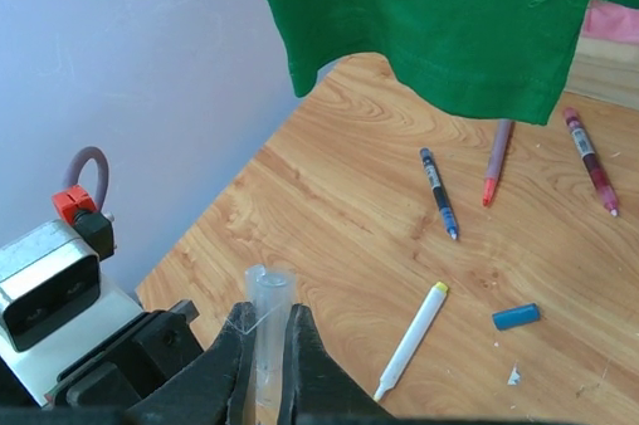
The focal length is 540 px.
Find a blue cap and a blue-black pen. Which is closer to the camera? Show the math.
Blue cap: at (508, 318), depth ≈ 38.5 cm
Blue-black pen: at (427, 155), depth ≈ 52.8 cm
Comparison: 38.5 < 52.8
Closer to the camera: blue cap
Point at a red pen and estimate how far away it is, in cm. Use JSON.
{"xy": [583, 142], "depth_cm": 42.5}
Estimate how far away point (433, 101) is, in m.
0.260
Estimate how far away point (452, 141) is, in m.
0.526
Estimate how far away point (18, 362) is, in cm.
22.0
